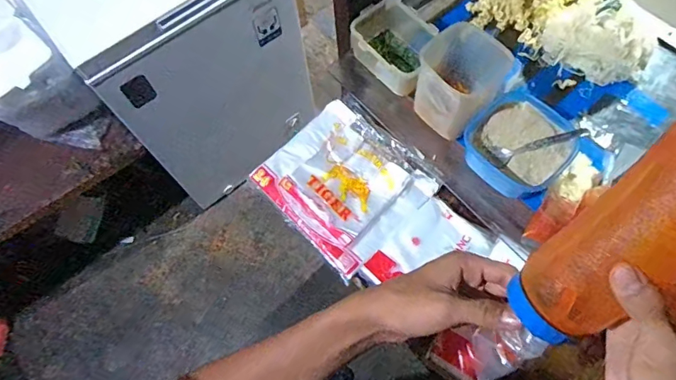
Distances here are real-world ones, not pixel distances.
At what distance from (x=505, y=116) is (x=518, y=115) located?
15 millimetres

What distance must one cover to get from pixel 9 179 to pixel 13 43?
0.431 m

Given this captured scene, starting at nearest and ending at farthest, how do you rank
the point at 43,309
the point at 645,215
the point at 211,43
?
1. the point at 645,215
2. the point at 211,43
3. the point at 43,309

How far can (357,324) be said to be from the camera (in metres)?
0.393

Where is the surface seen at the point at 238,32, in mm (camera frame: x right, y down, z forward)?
(-258, -408, 1182)

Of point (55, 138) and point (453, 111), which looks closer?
point (453, 111)

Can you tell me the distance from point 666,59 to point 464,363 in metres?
0.531

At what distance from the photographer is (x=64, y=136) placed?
1251 millimetres

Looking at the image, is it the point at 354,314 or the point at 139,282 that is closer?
the point at 354,314

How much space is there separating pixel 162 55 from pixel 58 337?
1082 mm

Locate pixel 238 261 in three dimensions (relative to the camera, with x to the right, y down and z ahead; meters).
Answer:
(-0.360, 0.257, 1.658)

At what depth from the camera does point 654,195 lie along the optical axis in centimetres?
26.8

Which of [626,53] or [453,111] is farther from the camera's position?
[626,53]

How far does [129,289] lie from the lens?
1626mm

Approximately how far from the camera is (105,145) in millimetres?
1265

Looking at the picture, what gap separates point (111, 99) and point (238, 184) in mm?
687

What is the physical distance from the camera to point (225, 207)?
5.609 ft

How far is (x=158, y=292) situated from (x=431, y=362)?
125.0cm

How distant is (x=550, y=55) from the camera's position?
66.9cm

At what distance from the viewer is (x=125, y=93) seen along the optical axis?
1.082 m

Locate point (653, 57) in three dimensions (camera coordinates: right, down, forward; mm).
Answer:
(463, -195, 658)

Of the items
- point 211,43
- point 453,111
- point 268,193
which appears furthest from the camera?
point 211,43

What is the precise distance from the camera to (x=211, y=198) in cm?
167.9
